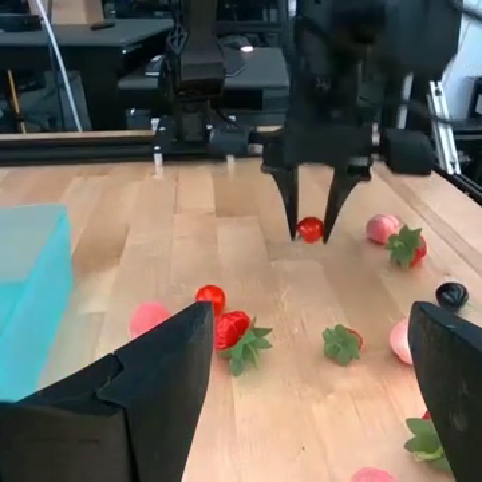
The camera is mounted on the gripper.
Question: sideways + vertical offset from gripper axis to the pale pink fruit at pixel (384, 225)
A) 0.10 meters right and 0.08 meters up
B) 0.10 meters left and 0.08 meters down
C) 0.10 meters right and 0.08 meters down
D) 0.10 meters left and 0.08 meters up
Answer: C)

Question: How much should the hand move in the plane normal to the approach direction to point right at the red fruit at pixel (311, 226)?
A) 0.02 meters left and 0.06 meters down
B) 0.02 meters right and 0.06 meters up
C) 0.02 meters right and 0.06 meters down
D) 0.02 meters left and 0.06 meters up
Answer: C)

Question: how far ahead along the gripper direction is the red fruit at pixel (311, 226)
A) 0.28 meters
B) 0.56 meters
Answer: A)

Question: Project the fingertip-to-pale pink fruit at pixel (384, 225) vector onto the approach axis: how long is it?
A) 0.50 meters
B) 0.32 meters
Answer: B)

